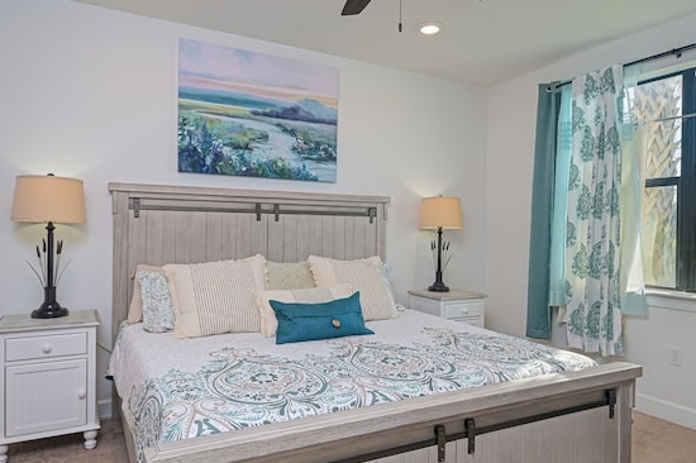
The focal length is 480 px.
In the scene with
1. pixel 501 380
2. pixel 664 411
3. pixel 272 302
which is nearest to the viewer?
pixel 501 380

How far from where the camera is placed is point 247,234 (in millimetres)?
3545

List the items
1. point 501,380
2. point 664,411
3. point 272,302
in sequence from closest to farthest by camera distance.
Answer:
1. point 501,380
2. point 272,302
3. point 664,411

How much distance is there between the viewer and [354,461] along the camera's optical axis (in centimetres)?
161

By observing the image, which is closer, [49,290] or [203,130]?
[49,290]

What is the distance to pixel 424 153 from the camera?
4.40 metres

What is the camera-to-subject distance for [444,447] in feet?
5.78

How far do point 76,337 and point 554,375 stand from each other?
8.09ft

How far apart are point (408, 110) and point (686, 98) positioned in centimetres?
208

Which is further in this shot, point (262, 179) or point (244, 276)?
point (262, 179)

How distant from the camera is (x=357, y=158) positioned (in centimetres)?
405

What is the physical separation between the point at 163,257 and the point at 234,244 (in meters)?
0.48

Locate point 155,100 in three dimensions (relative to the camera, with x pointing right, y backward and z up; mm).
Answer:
(-1315, -3312, 894)

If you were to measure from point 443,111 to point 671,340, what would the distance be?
102 inches

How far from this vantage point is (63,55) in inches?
121

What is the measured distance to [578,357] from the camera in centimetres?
228

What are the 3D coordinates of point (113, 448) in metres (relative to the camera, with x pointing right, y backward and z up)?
(-1.32, -2.76, -1.22)

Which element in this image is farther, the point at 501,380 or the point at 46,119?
the point at 46,119

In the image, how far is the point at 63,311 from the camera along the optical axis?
9.41 feet

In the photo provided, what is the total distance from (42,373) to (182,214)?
48.9 inches

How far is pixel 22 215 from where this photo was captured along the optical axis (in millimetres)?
2693

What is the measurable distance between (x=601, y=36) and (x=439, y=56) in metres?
1.18

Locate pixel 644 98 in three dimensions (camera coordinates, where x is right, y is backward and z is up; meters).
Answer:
(2.18, -3.48, 0.98)
